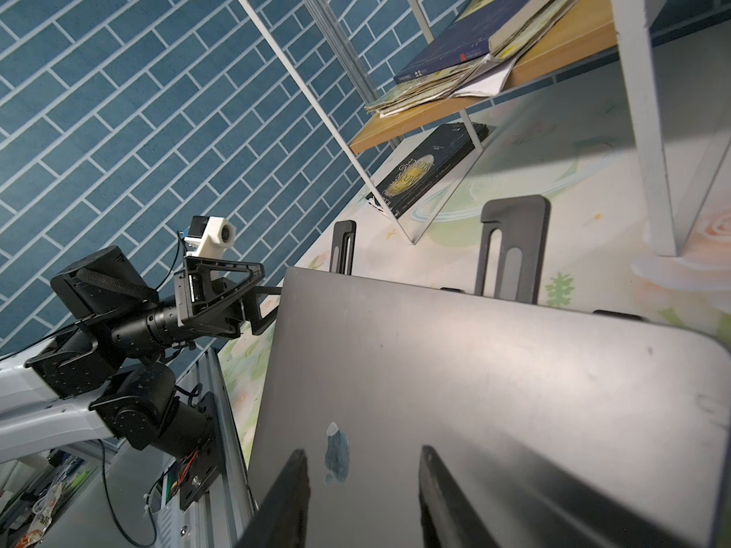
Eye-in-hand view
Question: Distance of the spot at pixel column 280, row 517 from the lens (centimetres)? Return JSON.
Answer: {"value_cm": 6.5}

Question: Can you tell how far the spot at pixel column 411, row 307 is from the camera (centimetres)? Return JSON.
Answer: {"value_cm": 16.4}

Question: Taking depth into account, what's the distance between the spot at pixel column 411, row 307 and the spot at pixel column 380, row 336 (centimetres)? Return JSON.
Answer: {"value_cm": 2.8}

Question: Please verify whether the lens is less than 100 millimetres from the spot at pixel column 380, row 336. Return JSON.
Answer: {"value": false}

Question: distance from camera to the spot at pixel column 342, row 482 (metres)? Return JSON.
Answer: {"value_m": 0.183}

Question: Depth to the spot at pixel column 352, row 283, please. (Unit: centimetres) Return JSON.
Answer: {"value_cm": 21.5}

